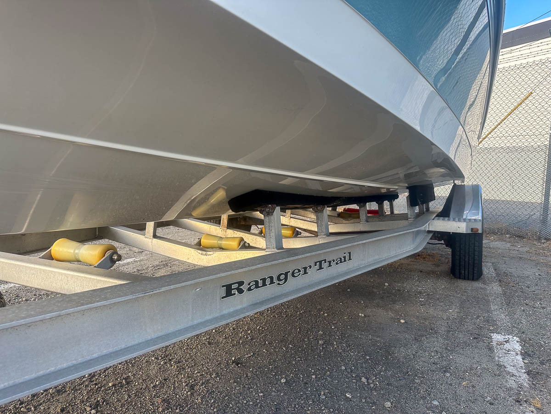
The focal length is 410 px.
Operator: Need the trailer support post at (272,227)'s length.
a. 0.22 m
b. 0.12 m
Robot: a
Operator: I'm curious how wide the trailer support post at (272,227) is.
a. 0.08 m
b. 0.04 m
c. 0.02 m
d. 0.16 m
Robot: a
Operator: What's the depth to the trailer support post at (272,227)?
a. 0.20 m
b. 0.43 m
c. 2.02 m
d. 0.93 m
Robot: c
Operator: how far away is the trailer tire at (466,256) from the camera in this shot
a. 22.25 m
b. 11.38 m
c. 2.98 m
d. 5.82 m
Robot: c
